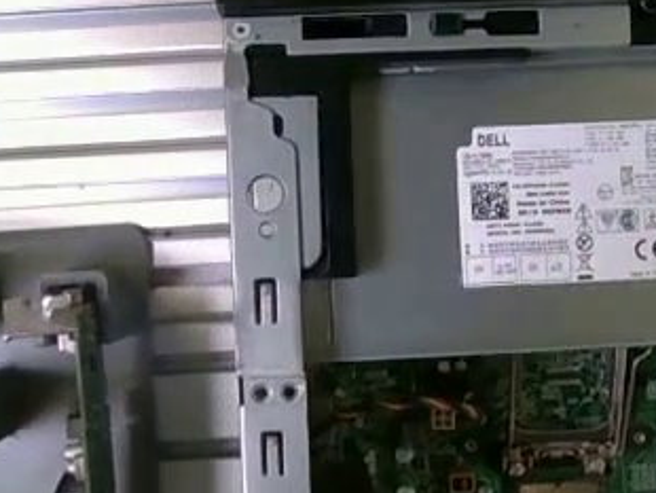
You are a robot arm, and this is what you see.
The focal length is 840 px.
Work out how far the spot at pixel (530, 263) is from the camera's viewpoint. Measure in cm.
22.4 centimetres
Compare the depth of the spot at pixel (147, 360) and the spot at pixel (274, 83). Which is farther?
the spot at pixel (147, 360)
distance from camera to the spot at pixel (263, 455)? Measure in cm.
20.5 centimetres
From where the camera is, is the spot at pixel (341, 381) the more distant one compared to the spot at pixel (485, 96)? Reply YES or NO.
YES
